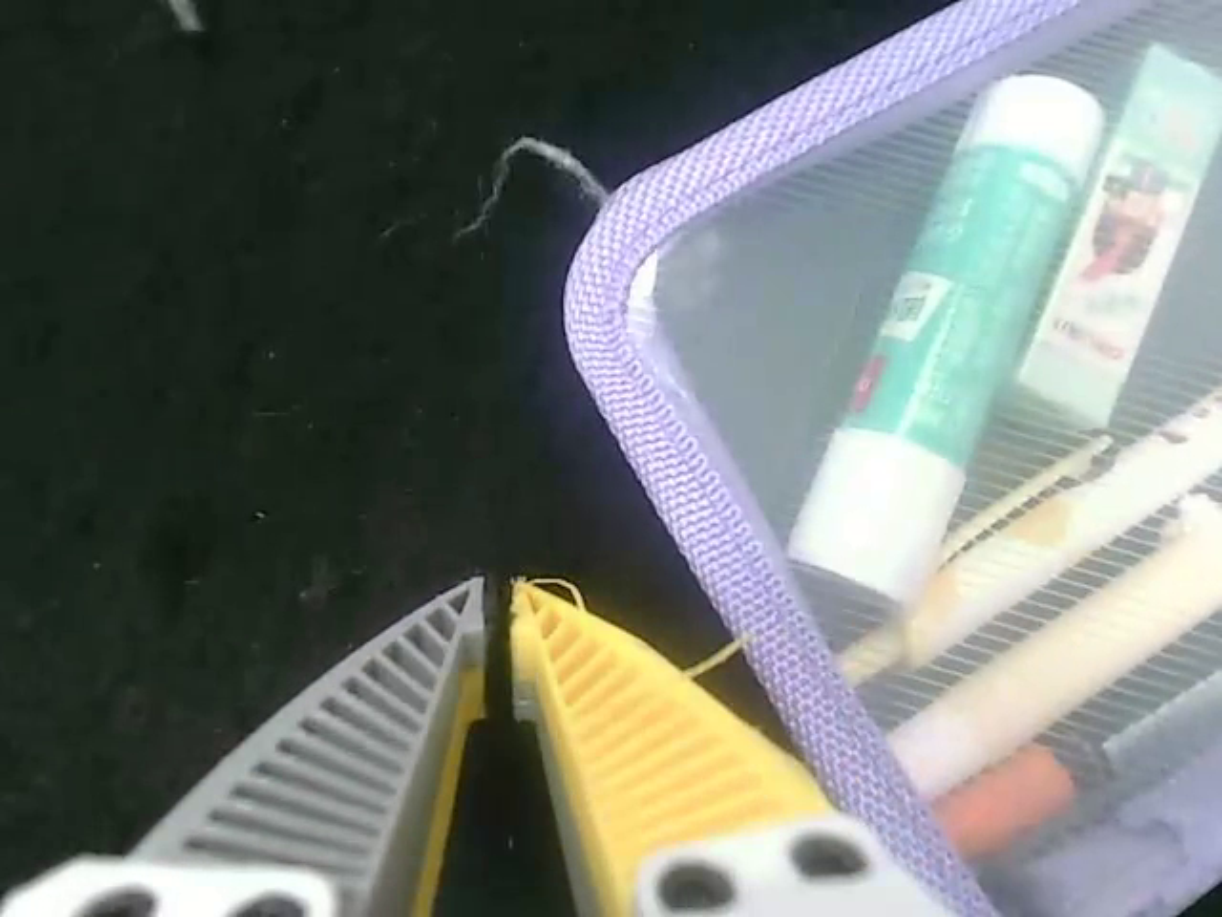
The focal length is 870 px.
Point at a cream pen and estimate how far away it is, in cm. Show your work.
Pixel: (999, 572)
Opposite edges: (1023, 516), (1060, 573)
Size in pixels = √((1060 − 1023)² + (573 − 516)²) = 68 px
Physical size ≈ 1.1 cm
Distance from the camera = focal length × physical size ÷ size in pixels = 870 × 1.1 ÷ 68 = 14.1 cm
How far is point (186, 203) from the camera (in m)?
0.137
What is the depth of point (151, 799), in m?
0.130
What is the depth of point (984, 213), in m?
0.140
